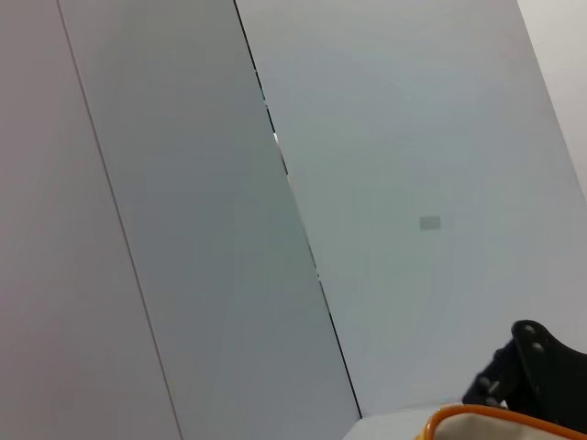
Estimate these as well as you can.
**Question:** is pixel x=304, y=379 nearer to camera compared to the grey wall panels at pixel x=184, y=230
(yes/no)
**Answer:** No

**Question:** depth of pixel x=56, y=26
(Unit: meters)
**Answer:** Approximately 0.544 m.

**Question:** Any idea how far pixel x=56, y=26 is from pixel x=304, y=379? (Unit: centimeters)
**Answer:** 53.3 cm or so.

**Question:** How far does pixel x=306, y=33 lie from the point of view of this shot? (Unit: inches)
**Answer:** I'd say 34.5 in.

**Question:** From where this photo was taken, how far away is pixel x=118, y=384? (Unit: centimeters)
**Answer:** That's 49.1 cm.

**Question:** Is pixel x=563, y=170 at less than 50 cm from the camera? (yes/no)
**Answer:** No

